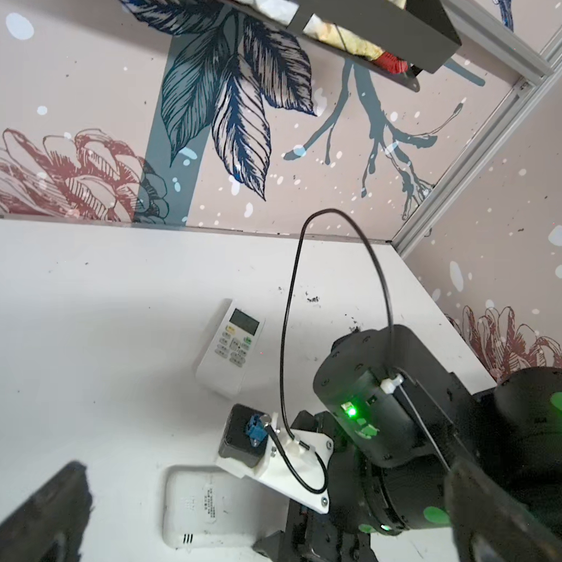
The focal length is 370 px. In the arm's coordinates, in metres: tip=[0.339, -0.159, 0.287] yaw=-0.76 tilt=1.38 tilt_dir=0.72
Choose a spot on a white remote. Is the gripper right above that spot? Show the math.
White remote: at (221, 366)
Going straight down, the gripper lands: below the picture
Gap right in the picture ≈ 0.066 m
Gap up in the picture ≈ 0.228 m
Picture right, in the arm's axes = (cos(yaw), sin(yaw)) = (cos(-0.76), sin(-0.76)) = (0.725, -0.689)
Picture up, in the arm's axes = (-sin(yaw), cos(yaw)) = (0.689, 0.725)
Move = gap right · picture right + gap up · picture up = 0.066 · (0.725, -0.689) + 0.228 · (0.689, 0.725) = (0.205, 0.120) m
Target = tip + move = (0.339, -0.159) + (0.205, 0.120) = (0.544, -0.039) m
Distance to move = √(0.205² + 0.120²) = 0.238 m
Lined up (within 0.02 m)? 0.238 ≥ 0.02, so no
